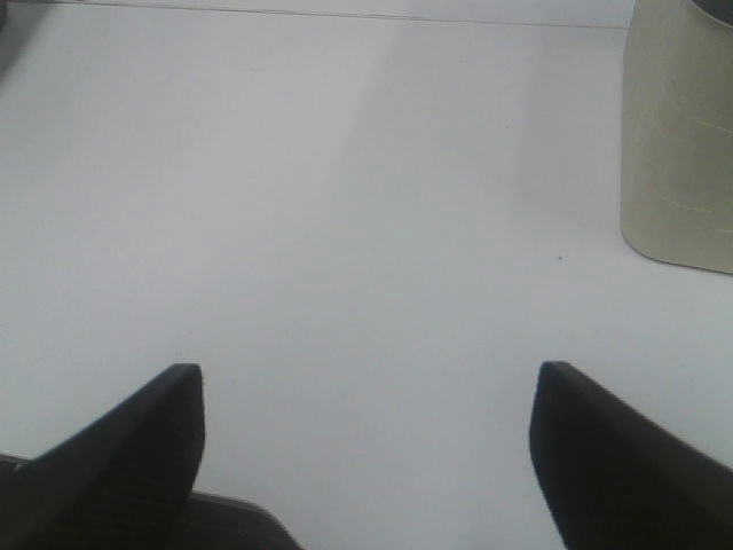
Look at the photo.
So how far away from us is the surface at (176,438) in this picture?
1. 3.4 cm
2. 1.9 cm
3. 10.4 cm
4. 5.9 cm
3.
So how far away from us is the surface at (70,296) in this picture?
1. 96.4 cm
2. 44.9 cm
2.
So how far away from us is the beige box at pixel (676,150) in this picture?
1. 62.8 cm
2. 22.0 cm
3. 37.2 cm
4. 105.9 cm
3.
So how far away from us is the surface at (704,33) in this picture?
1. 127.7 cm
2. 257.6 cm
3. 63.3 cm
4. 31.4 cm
4.
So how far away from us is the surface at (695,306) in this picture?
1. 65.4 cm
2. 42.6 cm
2.
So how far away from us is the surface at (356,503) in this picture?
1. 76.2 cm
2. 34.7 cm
2.
